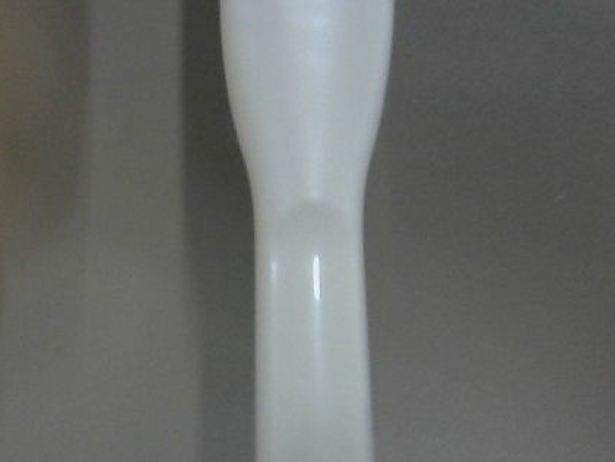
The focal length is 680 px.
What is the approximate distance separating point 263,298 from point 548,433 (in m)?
0.156

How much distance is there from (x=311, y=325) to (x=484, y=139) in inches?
4.89

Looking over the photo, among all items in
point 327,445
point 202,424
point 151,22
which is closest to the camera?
point 327,445

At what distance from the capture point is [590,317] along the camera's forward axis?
0.246 meters

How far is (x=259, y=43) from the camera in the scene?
0.145m

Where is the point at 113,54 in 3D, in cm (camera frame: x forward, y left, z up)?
(23.5, 7.0, 6.3)

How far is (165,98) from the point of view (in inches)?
9.32

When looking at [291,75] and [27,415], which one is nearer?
[291,75]

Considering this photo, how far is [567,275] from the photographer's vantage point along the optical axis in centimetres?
24.4

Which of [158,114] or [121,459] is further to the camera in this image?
[121,459]

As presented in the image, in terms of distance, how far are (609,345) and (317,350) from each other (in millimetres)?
150

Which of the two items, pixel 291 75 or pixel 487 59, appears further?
pixel 487 59

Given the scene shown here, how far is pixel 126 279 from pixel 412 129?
11.7 cm

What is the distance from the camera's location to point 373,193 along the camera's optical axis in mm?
241

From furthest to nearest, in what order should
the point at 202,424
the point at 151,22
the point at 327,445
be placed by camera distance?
the point at 202,424, the point at 151,22, the point at 327,445

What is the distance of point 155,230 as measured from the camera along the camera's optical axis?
0.245 meters

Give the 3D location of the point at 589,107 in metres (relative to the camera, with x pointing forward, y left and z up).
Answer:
(0.235, -0.095, 0.042)

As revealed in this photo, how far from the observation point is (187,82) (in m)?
0.236

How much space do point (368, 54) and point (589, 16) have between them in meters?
0.119

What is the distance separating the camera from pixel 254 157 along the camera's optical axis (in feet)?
0.483

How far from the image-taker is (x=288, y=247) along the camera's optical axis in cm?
14.3

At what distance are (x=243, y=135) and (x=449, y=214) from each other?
11.3 cm

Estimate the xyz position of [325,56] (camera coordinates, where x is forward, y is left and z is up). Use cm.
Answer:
(14.4, -0.4, 3.7)
